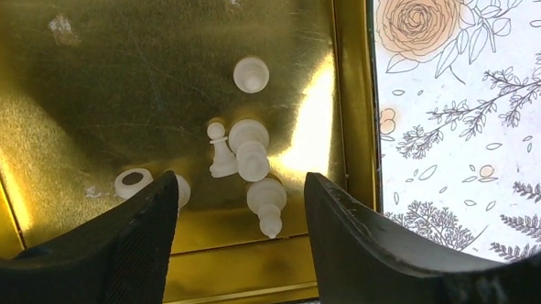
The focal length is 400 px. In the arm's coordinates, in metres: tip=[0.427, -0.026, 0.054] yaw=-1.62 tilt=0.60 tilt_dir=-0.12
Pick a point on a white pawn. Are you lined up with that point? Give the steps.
White pawn: at (222, 168)
Where the gripper would land if it went straight down: (241, 169)
Offset right in the picture ≈ -0.008 m
Offset up in the picture ≈ -0.007 m
Picture right, in the arm's axes = (cos(yaw), sin(yaw)) = (cos(-1.62), sin(-1.62)) = (-0.049, -0.999)
Picture up, in the arm's axes = (-sin(yaw), cos(yaw)) = (0.999, -0.049)
Move = offset right · picture right + offset up · picture up = -0.008 · (-0.049, -0.999) + (-0.007) · (0.999, -0.049) = (-0.007, 0.008) m
Goal = tip + move = (0.427, -0.026) + (-0.007, 0.008) = (0.420, -0.018) m
Distance to move = √((-0.007)² + 0.008²) = 0.011 m
Lined up (within 0.02 m)? 0.011 < 0.02, so yes
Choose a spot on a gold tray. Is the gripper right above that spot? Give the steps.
Gold tray: at (61, 24)
Where the gripper would land if it went straight down: (241, 169)
Offset right in the picture ≈ -0.076 m
Offset up in the picture ≈ 0.057 m
Picture right, in the arm's axes = (cos(yaw), sin(yaw)) = (cos(-1.62), sin(-1.62)) = (-0.049, -0.999)
Picture up, in the arm's axes = (-sin(yaw), cos(yaw)) = (0.999, -0.049)
Move = offset right · picture right + offset up · picture up = -0.076 · (-0.049, -0.999) + 0.057 · (0.999, -0.049) = (0.061, 0.073) m
Goal = tip + move = (0.427, -0.026) + (0.061, 0.073) = (0.488, 0.047) m
Distance to move = √(0.061² + 0.073²) = 0.095 m
Lined up (within 0.02 m)? 0.095 ≥ 0.02, so no
